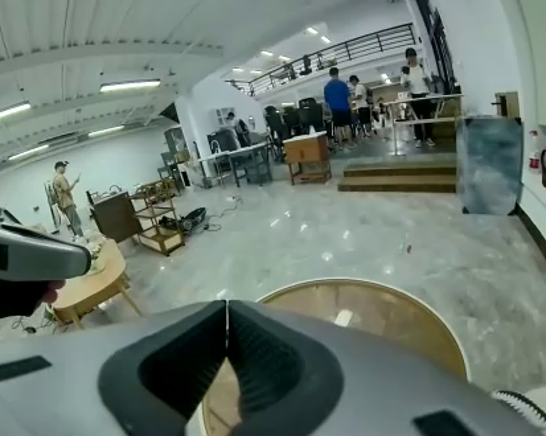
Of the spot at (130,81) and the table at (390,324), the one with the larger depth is the spot at (130,81).
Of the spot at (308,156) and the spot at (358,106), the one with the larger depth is the spot at (358,106).
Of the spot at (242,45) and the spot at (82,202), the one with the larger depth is the spot at (82,202).
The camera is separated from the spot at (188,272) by 5 feet.
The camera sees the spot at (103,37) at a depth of 4 feet.
